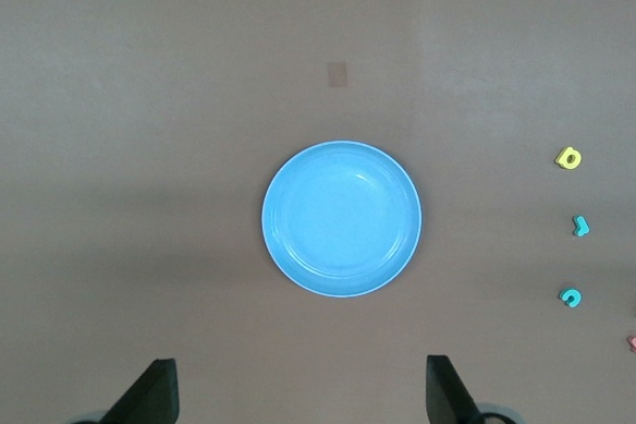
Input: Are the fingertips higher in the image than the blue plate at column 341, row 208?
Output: No.
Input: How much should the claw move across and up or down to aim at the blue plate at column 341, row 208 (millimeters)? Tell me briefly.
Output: Slide 23 mm right and 27 mm up.
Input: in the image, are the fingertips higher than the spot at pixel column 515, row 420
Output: Yes.
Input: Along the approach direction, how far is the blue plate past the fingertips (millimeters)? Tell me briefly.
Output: It's 383 mm.
